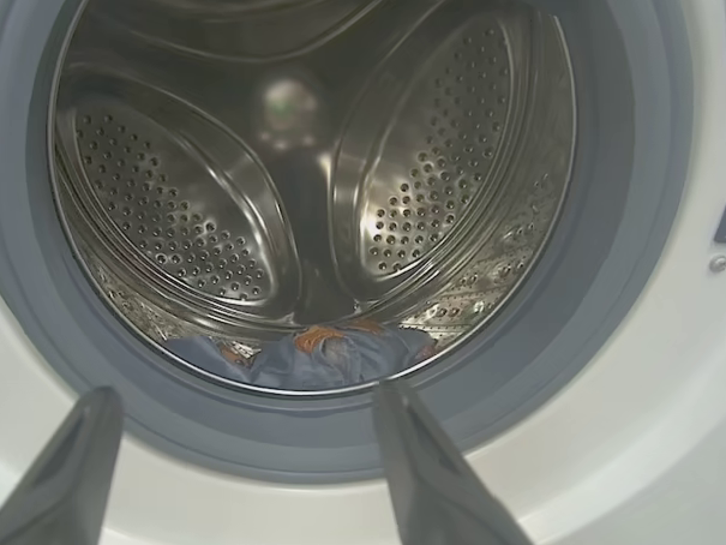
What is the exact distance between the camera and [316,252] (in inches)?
26.18

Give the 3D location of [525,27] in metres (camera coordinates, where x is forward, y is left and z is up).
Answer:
(0.623, -0.149, 0.232)

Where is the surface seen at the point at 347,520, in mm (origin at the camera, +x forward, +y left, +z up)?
(365, 11, -157)

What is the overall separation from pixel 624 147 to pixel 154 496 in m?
0.313

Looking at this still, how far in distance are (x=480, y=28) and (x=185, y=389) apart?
0.456m

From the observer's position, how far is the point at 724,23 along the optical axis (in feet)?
0.946

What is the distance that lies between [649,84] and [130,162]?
0.488m

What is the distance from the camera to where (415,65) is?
61.1 cm

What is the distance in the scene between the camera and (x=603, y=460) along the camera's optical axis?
1.220 ft

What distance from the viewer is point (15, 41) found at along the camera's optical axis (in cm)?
23.2

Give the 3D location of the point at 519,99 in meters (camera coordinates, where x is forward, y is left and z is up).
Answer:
(0.647, -0.150, 0.171)

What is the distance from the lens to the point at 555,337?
0.337 metres

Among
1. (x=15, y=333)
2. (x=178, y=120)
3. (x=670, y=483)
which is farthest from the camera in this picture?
(x=178, y=120)

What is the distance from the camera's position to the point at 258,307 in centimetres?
67.7

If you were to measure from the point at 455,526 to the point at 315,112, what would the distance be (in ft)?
1.859

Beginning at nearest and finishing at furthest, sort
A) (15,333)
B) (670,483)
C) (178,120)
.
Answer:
(15,333) < (670,483) < (178,120)

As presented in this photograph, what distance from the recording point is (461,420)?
0.346 meters

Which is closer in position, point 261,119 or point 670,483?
point 670,483

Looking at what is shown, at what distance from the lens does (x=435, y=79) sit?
623mm

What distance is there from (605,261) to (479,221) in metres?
0.367

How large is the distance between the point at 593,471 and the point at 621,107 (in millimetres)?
208

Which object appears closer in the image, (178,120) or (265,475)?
(265,475)

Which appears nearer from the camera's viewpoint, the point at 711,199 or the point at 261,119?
the point at 711,199
